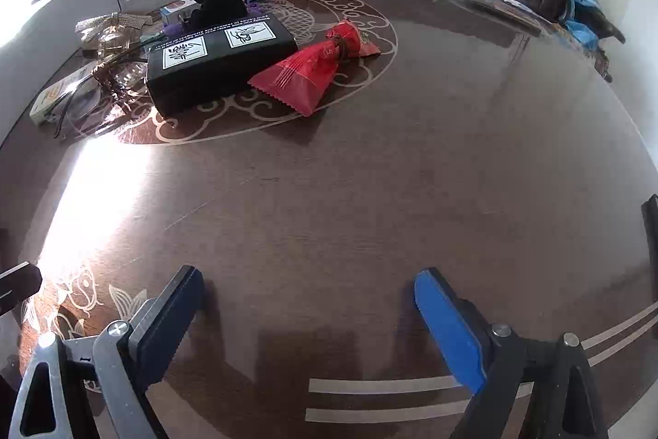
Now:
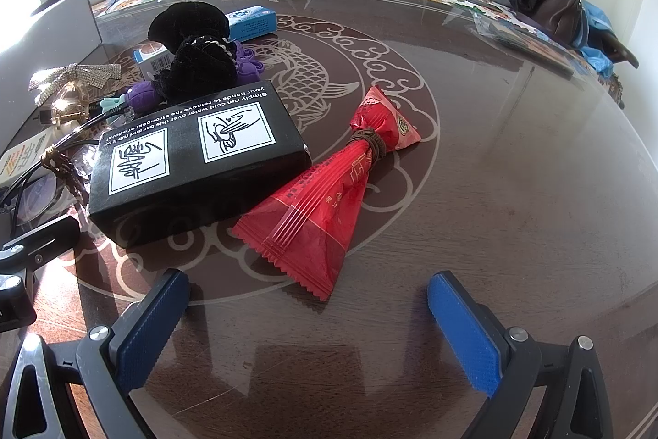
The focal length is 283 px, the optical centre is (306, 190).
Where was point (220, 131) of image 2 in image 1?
[240, 34]
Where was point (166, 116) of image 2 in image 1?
[201, 32]
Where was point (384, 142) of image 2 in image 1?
[349, 45]
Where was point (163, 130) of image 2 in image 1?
[200, 37]
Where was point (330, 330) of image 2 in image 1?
[312, 146]
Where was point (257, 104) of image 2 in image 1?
[263, 22]
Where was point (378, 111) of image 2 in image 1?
[345, 27]
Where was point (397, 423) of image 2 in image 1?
[367, 211]
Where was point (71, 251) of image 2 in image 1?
[119, 127]
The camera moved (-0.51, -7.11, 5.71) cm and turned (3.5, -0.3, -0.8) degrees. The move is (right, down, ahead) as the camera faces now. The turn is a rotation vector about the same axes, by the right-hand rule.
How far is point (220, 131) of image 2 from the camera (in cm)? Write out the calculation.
Same point in image 1: (240, 34)
Lens distortion: too large to triangulate
Depth by eye ≈ 11.9 cm
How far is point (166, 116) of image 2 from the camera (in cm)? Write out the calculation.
Same point in image 1: (201, 32)
Lens distortion: too large to triangulate
Depth by eye ≈ 12.7 cm
